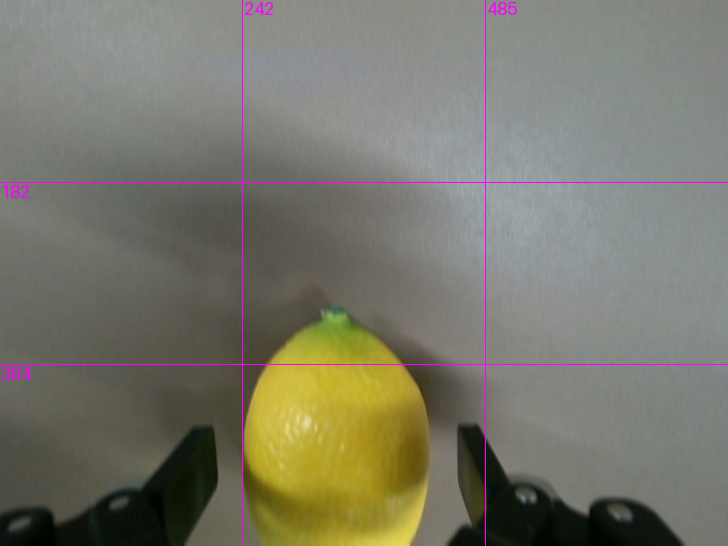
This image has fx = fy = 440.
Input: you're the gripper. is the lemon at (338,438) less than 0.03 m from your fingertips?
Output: no
